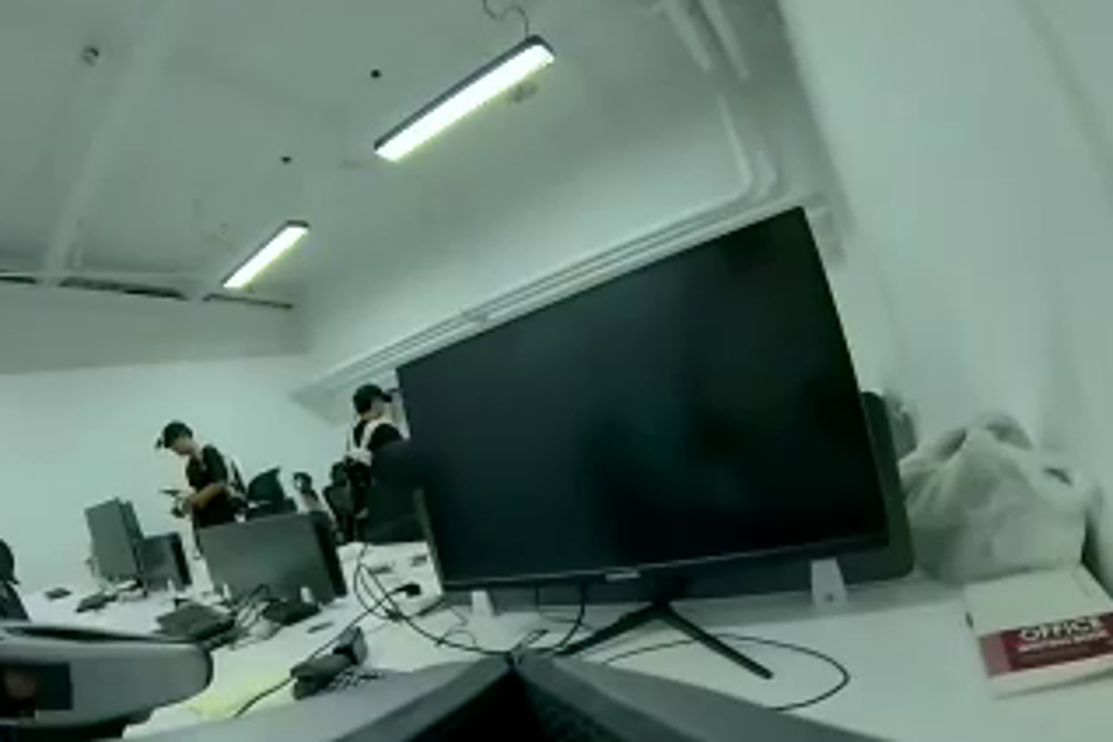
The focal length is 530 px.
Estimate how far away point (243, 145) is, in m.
3.020
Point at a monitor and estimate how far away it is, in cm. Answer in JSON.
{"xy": [652, 407], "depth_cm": 58.6}
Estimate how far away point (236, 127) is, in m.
2.855
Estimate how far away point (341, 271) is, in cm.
451.8
